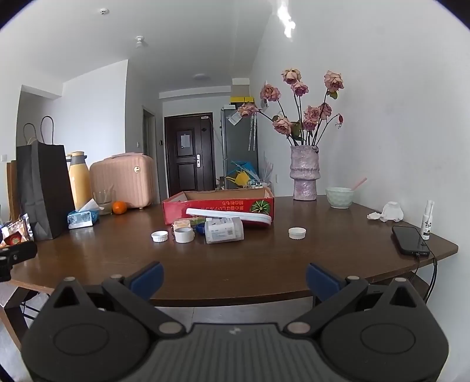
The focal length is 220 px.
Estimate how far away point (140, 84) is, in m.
3.077
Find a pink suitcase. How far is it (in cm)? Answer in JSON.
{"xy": [129, 171], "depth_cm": 84.1}
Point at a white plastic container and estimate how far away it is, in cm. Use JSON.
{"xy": [222, 230], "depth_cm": 46.1}
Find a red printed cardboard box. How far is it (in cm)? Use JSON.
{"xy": [255, 199], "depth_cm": 60.4}
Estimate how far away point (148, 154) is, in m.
4.091
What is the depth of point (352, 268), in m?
0.322
